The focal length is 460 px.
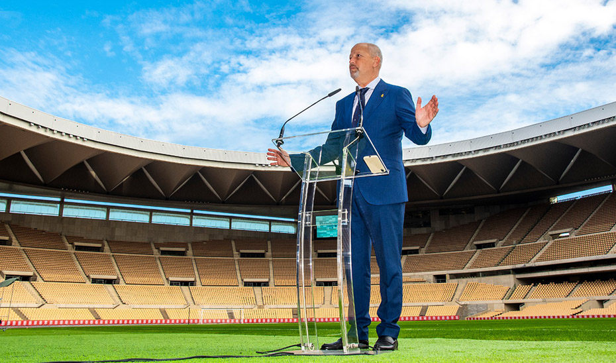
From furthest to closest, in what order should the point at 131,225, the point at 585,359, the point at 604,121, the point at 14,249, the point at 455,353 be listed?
the point at 131,225 → the point at 14,249 → the point at 604,121 → the point at 455,353 → the point at 585,359

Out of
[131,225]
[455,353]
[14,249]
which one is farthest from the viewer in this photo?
[131,225]

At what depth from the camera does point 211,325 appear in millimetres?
25547

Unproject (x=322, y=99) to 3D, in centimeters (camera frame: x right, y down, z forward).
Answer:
(13, -71, 396)

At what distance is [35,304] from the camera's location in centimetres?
2823

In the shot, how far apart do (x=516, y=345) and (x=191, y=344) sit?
3.49 meters

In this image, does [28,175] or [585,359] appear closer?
[585,359]

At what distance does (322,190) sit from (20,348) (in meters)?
3.78

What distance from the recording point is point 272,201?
41.6 meters

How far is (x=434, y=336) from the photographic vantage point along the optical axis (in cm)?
675

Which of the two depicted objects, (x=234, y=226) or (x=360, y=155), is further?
(x=234, y=226)

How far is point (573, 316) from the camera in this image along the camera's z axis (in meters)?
24.3

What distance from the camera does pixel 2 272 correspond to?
94.9 ft

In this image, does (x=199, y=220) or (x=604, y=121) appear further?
(x=199, y=220)

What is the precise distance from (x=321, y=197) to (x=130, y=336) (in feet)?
16.5

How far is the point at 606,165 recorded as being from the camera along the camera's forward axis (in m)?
32.8

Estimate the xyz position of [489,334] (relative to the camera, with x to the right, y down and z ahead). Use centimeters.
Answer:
(295, 248, 746)

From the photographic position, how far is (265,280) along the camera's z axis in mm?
38562

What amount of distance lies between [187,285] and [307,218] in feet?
115

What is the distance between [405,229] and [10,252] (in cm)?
3205

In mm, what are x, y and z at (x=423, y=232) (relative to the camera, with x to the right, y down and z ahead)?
(11070, 4853, 43906)

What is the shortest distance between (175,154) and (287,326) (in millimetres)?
15724

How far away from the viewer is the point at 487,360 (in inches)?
103
